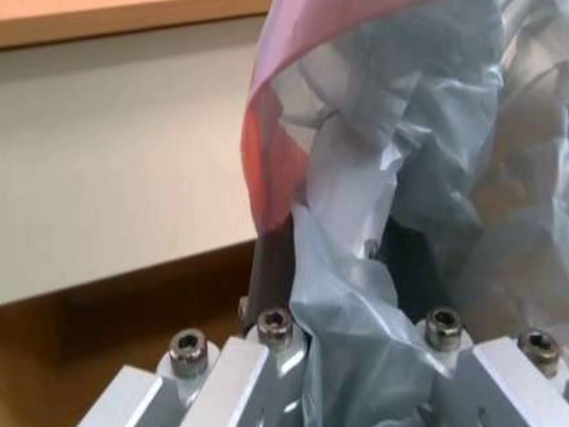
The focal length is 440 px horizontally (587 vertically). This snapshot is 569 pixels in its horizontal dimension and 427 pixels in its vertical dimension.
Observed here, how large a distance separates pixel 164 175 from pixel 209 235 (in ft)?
0.185

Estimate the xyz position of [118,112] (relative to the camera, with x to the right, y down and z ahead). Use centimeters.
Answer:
(-12.2, -5.6, 32.1)

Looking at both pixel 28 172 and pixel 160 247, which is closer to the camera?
pixel 28 172

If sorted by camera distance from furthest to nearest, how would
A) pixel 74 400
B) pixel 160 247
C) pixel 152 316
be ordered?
pixel 152 316, pixel 74 400, pixel 160 247

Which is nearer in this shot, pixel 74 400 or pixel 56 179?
pixel 56 179

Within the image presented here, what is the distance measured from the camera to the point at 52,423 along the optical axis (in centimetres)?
52.8

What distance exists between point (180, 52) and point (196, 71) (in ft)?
0.052

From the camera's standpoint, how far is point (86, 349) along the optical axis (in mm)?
617

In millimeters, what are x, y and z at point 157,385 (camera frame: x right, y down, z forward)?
(-23, 24, 80)

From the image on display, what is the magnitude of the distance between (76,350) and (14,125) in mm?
379

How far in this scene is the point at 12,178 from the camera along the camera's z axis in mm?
317

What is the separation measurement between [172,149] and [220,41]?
0.074m

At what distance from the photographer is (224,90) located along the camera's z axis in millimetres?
336

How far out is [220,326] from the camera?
0.637 m

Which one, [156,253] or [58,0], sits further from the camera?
[156,253]

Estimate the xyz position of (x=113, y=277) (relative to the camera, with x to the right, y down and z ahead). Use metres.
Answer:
(-0.144, 0.041, 0.368)

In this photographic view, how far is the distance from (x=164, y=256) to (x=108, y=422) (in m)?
0.309

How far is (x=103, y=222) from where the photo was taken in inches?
13.73

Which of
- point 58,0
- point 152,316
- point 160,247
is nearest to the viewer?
point 58,0

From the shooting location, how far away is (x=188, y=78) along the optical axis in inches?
12.83

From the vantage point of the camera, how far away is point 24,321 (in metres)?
0.500

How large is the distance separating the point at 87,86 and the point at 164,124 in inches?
2.21

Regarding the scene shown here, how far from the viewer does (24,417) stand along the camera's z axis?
463 mm
